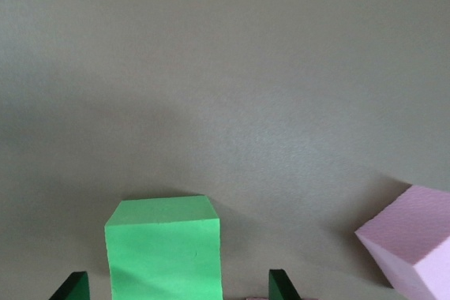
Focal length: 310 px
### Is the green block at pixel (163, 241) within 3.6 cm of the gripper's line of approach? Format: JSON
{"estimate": true}

